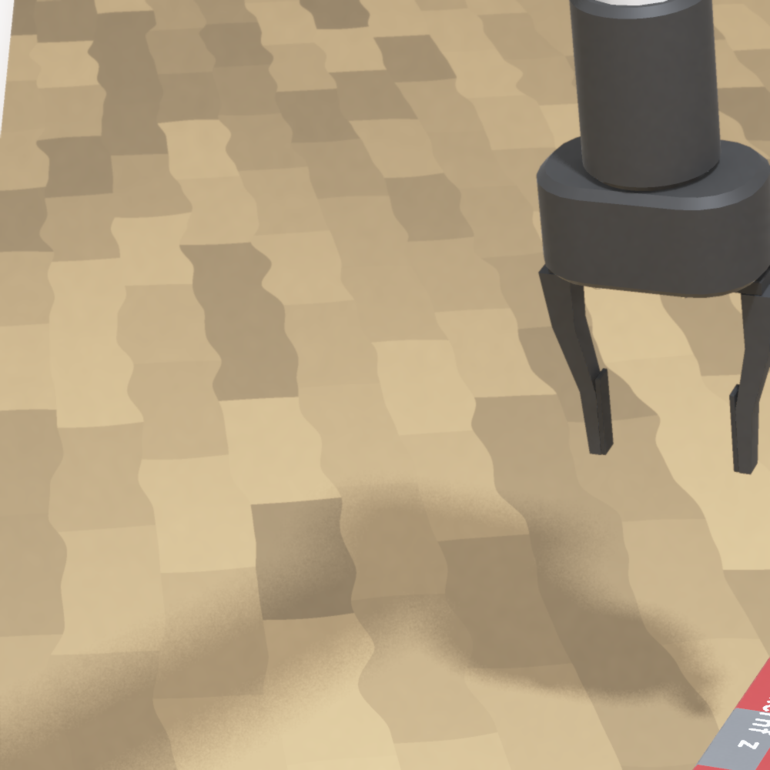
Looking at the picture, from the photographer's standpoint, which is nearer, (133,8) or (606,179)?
(606,179)

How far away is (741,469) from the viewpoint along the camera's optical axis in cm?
123.1

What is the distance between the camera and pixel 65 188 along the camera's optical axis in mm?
2152

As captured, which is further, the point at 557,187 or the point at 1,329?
the point at 1,329

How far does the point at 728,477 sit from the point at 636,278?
0.456 metres

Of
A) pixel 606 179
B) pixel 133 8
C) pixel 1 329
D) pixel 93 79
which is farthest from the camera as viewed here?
pixel 133 8

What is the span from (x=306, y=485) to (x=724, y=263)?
49.4 cm

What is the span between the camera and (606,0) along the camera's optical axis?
3.721ft

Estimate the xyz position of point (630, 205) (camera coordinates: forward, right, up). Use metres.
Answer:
(1.163, 0.090, 0.066)

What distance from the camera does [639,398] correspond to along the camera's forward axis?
1.733 m

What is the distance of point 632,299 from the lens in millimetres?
1895

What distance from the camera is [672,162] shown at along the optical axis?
1156 millimetres

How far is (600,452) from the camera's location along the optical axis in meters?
1.254

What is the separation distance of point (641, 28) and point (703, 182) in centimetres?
6.9

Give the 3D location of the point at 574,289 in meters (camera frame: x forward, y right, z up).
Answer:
(1.222, 0.073, 0.037)

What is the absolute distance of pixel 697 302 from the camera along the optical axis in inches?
74.35

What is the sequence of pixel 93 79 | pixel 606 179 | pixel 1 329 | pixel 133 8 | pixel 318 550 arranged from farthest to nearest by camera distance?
pixel 133 8
pixel 93 79
pixel 1 329
pixel 318 550
pixel 606 179

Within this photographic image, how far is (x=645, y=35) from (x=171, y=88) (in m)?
1.303

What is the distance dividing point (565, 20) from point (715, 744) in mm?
1891

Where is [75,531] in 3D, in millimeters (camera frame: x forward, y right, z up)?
(1569, -154, -73)

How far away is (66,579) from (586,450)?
0.303 metres

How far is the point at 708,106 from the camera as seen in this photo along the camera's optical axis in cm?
115.6
